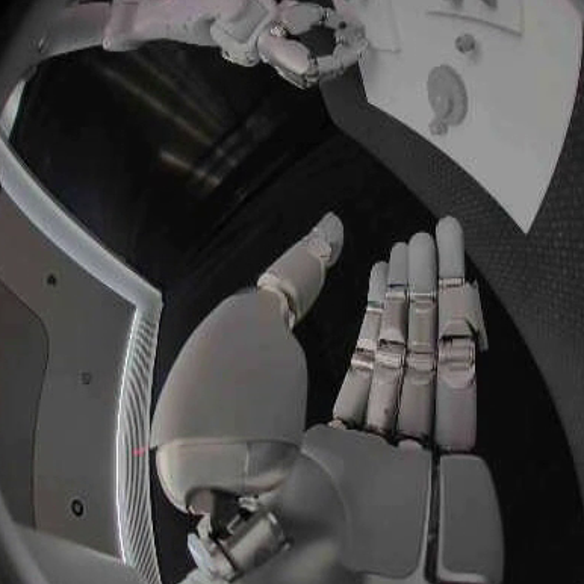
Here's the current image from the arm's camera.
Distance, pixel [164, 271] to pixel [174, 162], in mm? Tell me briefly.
Between pixel [164, 271] and pixel [174, 162], the distance is 750 millimeters.
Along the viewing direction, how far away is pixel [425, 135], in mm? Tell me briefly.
The estimated depth of pixel [425, 135] from the camera is 228 millimeters.
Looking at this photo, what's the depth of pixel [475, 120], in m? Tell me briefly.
Seen from the camera, pixel [475, 120] lies at a depth of 0.13 meters.
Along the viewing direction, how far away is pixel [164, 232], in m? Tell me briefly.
Looking through the camera, pixel [164, 232] is about 1.30 meters away.
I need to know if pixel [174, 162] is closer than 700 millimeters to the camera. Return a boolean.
false
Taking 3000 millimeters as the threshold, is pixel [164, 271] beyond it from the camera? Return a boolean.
false
